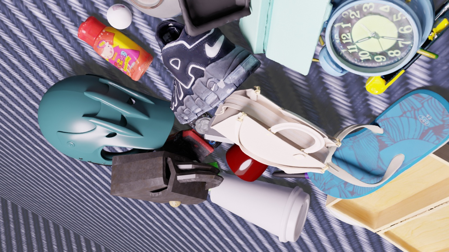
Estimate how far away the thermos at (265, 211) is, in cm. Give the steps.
Edge pixels: (220, 174), (305, 222)
Actual size across the line of sight: about 23.6 cm
Size in pixels = sqrt((305 - 220)^2 + (222 - 174)^2) = 98 px
Focal length: about 320 px
Distance from the camera = focal length * actual size / size in pixels = 320 * 23.6 / 98 = 77.1 cm
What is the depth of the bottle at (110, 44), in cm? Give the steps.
Edge pixels: (82, 22), (146, 70)
Actual size across the line of sight: about 14.8 cm
Size in pixels = sqrt((146 - 82)^2 + (70 - 22)^2) = 80 px
Distance from the camera = focal length * actual size / size in pixels = 320 * 14.8 / 80 = 59.2 cm
